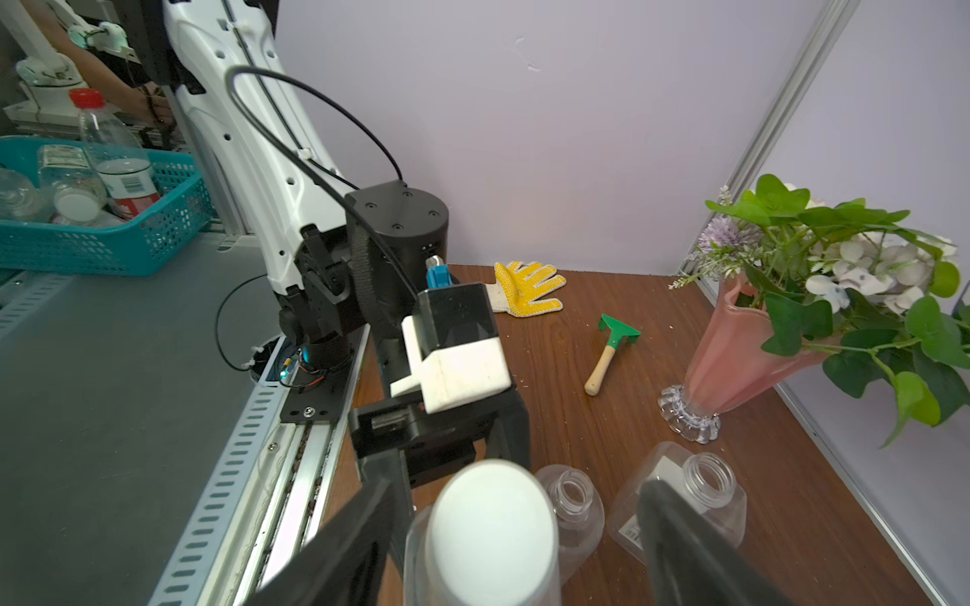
Q1. Which sideways direction should the gripper take to stay clear of the small bottle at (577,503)?
A1. left

Q2. If the white cap at (493,535) were pushed to the small bottle, would it move closer to the viewer or farther from the viewer?
A2. farther

Q3. Considering only up and down in the image, which one takes the gripper away from the small bottle?
A3. up

